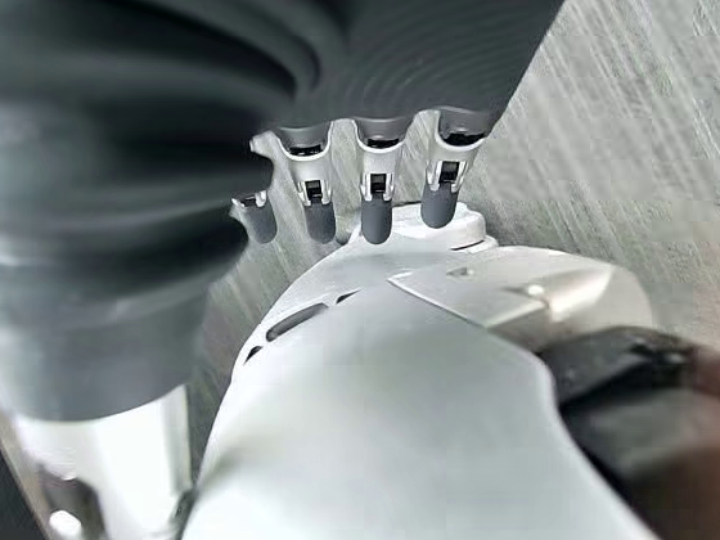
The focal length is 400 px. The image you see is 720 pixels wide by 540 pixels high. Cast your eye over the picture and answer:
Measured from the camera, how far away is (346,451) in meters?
0.099

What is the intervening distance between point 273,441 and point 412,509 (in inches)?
1.55

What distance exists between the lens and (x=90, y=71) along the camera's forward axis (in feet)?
0.140

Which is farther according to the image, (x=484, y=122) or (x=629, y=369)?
(x=484, y=122)

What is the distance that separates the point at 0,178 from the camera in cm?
4.2

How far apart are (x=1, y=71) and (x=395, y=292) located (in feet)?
0.352

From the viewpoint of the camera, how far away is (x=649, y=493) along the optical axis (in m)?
0.090

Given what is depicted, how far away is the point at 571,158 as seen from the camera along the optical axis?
0.581 m

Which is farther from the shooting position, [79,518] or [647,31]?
[647,31]

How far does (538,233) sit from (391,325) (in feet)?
1.814

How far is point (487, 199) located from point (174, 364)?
23.73 inches

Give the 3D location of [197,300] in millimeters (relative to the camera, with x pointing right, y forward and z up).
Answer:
(-27, 67, -5)

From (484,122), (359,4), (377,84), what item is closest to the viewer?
(359,4)

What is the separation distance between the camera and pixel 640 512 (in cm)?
8.8

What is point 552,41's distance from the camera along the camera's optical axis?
570 millimetres

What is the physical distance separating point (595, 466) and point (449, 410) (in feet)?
0.119

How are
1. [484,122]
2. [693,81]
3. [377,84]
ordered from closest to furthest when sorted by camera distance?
[377,84], [484,122], [693,81]

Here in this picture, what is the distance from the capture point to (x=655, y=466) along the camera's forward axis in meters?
0.077

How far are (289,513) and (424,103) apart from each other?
0.097 meters

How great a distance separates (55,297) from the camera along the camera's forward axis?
0.049 metres

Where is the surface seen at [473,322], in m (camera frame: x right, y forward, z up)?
(0.029, 0.103, -0.013)

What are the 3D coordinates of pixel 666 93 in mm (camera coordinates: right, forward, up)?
(394, 545, 227)
